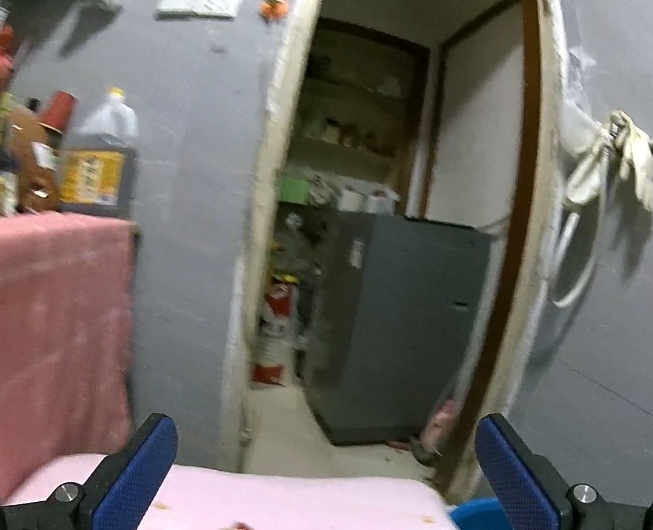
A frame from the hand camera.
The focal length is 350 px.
Relative to the camera, the grey cabinet at 396,325 sits at a depth of 116 centimetres.
From the lens, the oil jug at 102,158 is about 51 centimetres away.
Measured point to point, the grey cabinet at 396,325 and the pale pink table at 355,509 are 88 centimetres apart.
From the viewpoint of this photo, the hose at 602,206 is 66 centimetres away.
Between the pale pink table at 355,509 and the spot at 419,68, the one more in the foreground is the pale pink table at 355,509.
The depth gap between the doorway at 378,273 and the farther spot at 491,66 is 23 centimetres.
Depth-wise, of the spot at 67,171 and the spot at 512,376, the nearer is the spot at 67,171.
The range from the camera to the spot at 513,135 is 118 centimetres.
